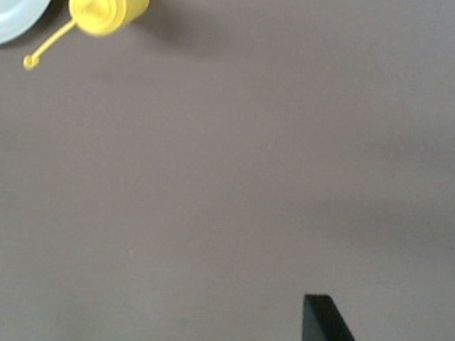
**Question:** State the lateral offset of the yellow squeeze bottle with respect to the gripper tips. Answer in inches.
**Answer:** 2.0 left

**Question:** How far does the hand need to go straight ahead to be even with the yellow squeeze bottle? Answer in inches. Leave out the unit.
**Answer:** 11.1

